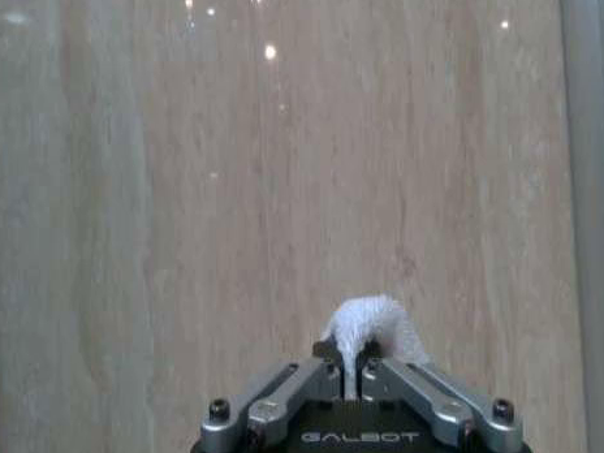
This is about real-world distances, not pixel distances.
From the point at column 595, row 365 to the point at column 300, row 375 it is 291 mm.
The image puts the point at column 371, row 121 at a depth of 357 mm.
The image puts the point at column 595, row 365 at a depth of 327 mm.
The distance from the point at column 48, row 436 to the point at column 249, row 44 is 306 mm.
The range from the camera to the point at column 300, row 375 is 163 mm.
